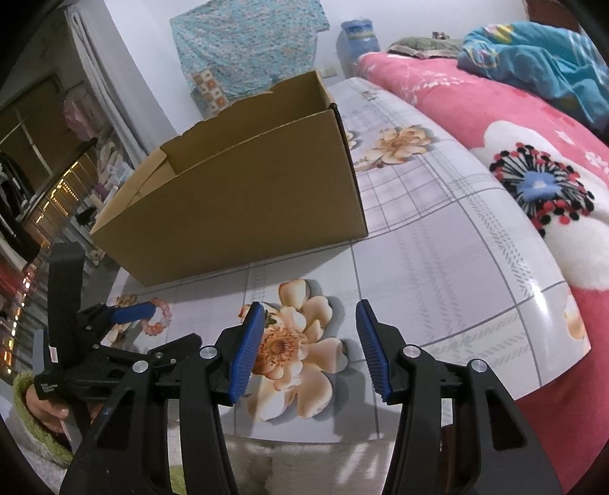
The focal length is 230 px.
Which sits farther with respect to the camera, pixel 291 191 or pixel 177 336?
pixel 177 336

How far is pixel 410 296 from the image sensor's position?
5.39 inches

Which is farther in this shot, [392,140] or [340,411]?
[392,140]

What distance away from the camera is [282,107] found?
261 mm

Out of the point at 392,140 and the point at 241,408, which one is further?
the point at 392,140

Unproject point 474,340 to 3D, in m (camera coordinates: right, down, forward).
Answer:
(0.089, 0.049, 0.099)

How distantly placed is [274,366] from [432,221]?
15.2cm

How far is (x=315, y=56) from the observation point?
136.3 cm

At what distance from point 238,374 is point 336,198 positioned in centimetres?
11.9

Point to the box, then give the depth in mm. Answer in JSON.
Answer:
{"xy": [244, 190], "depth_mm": 140}

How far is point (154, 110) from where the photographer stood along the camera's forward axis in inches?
45.62

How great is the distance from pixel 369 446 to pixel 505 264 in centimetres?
13.4

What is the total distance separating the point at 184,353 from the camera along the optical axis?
0.469 ft

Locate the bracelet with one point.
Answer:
(161,315)

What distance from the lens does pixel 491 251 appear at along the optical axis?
12.0 centimetres

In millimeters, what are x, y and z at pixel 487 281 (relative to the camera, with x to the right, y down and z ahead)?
(106, 19, 112)

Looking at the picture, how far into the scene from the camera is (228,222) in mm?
162

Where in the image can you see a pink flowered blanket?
(533, 144)

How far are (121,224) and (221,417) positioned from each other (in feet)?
0.580

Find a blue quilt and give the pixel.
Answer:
(541, 57)

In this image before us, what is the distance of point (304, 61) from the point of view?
1.397m
